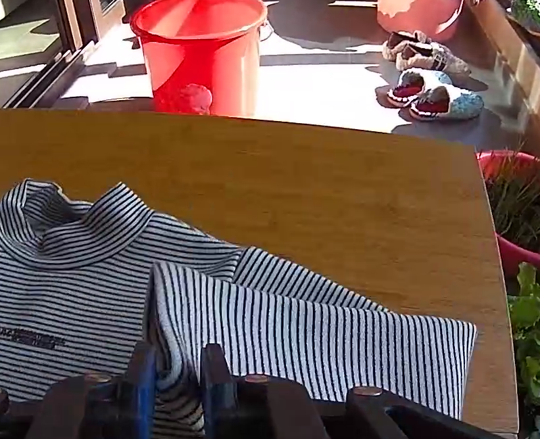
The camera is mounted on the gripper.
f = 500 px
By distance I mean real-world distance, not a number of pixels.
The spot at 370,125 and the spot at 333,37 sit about 1.9 ft from each other.
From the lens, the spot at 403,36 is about 5.4 ft away.
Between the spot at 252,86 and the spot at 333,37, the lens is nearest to the spot at 252,86.
